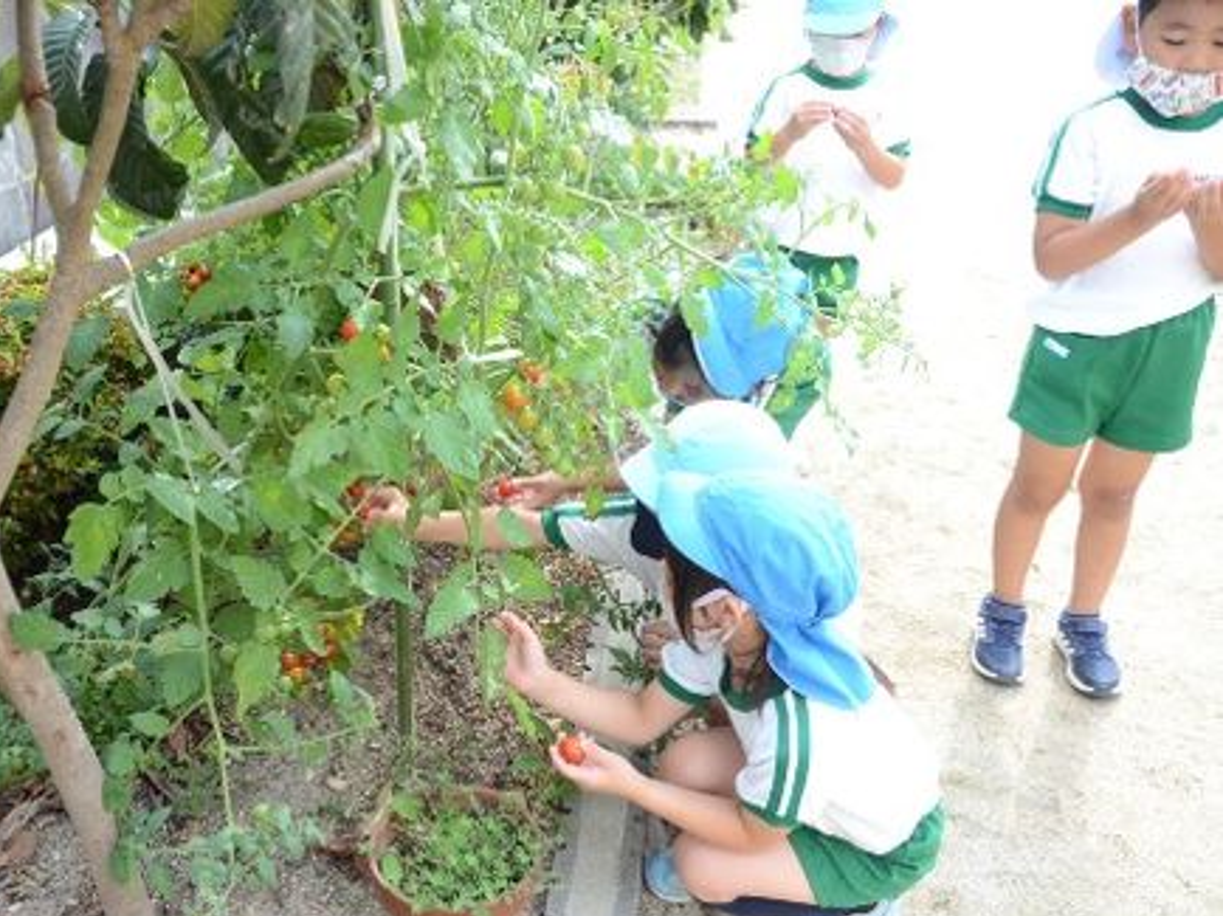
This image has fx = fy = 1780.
What's the physical length of the green shorts at (1114, 384)? A rough figure will do.
=> It comes to about 29 cm.
Hey, which is nearer the camera, the blue bucket hat at (779, 570) or the green shorts at (1114, 384)?
=> The blue bucket hat, it seems.
Along whichever side is longest, how long is the blue bucket hat at (779, 570)? A rough figure will do.
=> About 32 cm.
